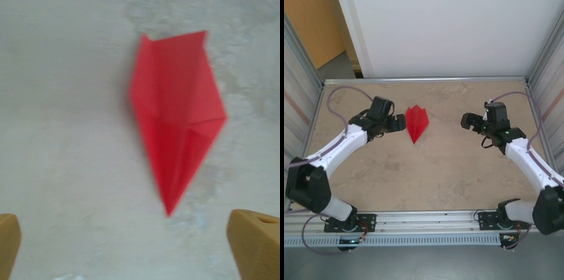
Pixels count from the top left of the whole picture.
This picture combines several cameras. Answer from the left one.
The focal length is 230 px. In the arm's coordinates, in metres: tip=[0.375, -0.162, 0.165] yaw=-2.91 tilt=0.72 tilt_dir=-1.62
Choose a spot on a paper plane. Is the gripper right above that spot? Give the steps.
Paper plane: at (177, 116)
Spot straight below the gripper: (87, 203)
Gap right in the picture ≈ 0.089 m
Gap up in the picture ≈ 0.091 m
Picture right, in the arm's axes = (cos(yaw), sin(yaw)) = (cos(-2.91), sin(-2.91)) = (-0.973, -0.230)
Picture up, in the arm's axes = (-sin(yaw), cos(yaw)) = (0.230, -0.973)
Move = gap right * picture right + gap up * picture up = 0.089 * (-0.973, -0.230) + 0.091 * (0.230, -0.973) = (-0.066, -0.109) m
Target = tip + move = (0.375, -0.162) + (-0.066, -0.109) = (0.309, -0.271) m
Length of the move = sqrt((-0.066)^2 + (-0.109)^2) = 0.127 m
Lined up (within 0.02 m)? 0.127 >= 0.02, so no
